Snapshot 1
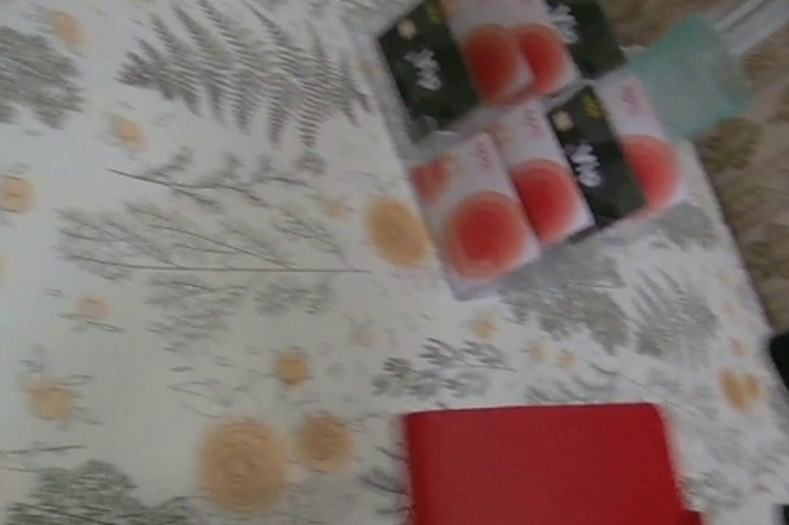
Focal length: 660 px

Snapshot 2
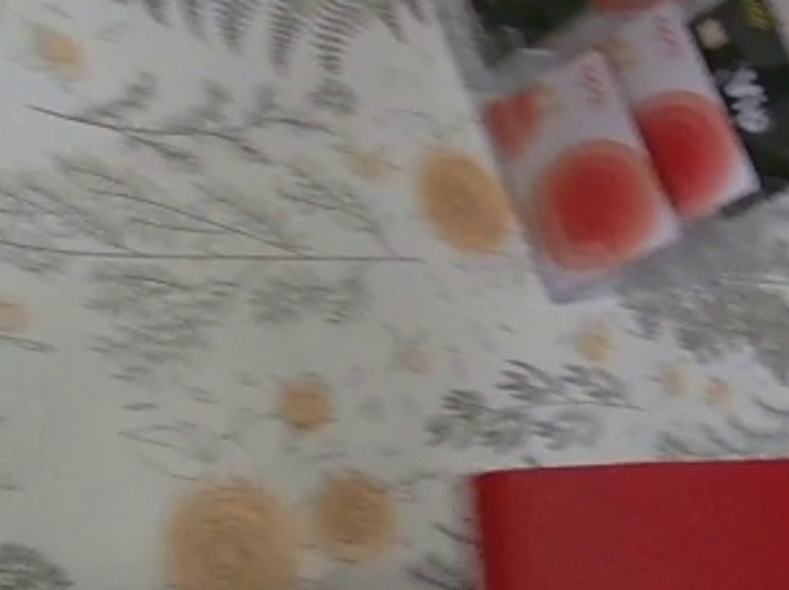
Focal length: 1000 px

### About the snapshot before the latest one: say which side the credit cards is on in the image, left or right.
right

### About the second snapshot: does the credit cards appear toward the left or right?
right

